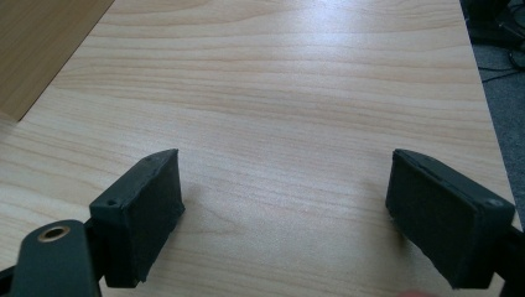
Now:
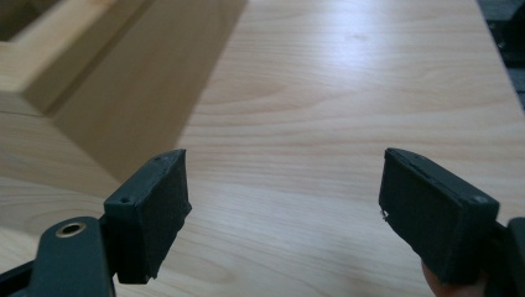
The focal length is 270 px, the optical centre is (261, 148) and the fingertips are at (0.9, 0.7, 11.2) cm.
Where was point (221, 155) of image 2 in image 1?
[126, 68]
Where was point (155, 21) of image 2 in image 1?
out of view
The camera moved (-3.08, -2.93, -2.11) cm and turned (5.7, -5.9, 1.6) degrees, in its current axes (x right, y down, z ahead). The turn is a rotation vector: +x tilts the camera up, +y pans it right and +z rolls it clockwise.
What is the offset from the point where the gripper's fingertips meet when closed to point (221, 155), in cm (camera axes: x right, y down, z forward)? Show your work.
Match in image 1: (126, 68)
Lens distortion: small
Without the rotation = (126, 68) rotated by (-5.7, 5.9, -1.6) degrees = (160, 102)
Shift in x = 160 - 221 = -61 px
Pixels from centre = 160 - 261 = -101 px
Depth = (focal length * move right - pixels from centre * move ahead) / shift = (270 * (-3.08) - (-101) * (-2.11)) / (-61) = (-831.6 - 213.11) / (-61) = -1044.71 / (-61) = 17.1 cm
Right of the camera = (x - centre x) * depth / focal length = (221 - 261) * 17.1 / 270 = -2.5 cm
Down from the camera = (y - centre y) * depth / focal length = (155 - 148) * 17.1 / 270 = 0.4 cm
Offset = (right, down, depth) - fingertips = (-2.5, 0.4, 17.1) - (0.9, 0.7, 11.2) = (-3.4, -0.3, 5.9) cm
Is that point where the fingertips would close? no
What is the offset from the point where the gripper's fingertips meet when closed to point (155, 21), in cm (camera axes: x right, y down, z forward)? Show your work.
Match in image 1: out of view, so can't triangulate
Estimated depth ~ 13.9 cm
Right of the camera = (x - centre x) * depth / focal length = (155 - 261) * 13.9 / 270 = -5.5 cm
Down from the camera = (y - centre y) * depth / focal length = (21 - 148) * 13.9 / 270 = -6.5 cm
Offset = (right, down, depth) - fingertips = (-5.5, -6.5, 13.9) - (0.9, 0.7, 11.2) = (-6.4, -7.2, 2.7) cm
Is that point where the fingertips would close? no
